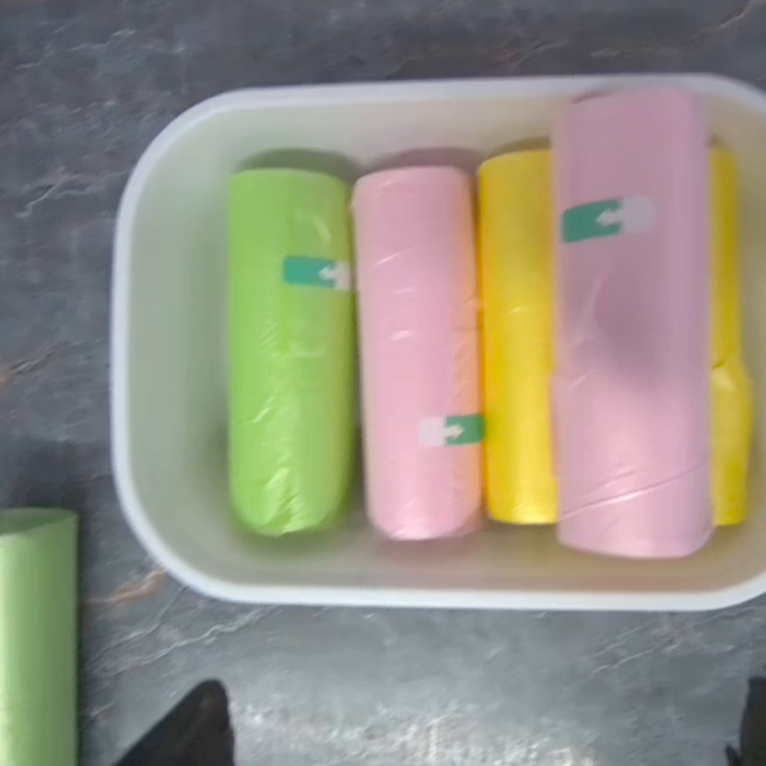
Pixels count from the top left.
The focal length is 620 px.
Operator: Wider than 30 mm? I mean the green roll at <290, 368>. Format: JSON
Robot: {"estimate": true}
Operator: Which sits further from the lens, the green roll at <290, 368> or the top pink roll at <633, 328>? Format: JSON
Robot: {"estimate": "green roll"}
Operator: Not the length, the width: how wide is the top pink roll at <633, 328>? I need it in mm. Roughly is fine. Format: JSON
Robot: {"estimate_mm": 47}
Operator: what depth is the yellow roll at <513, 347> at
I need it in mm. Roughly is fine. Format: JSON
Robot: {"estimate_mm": 224}
